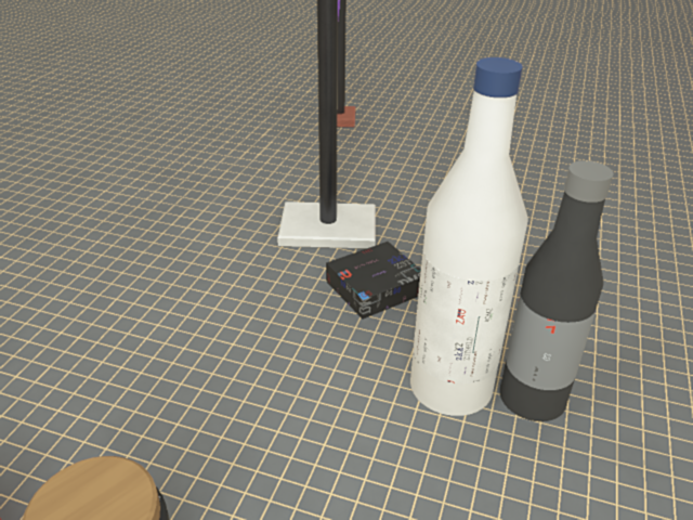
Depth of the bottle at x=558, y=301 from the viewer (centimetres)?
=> 50
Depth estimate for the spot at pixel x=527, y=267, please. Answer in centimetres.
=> 52
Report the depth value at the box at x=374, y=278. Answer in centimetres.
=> 70
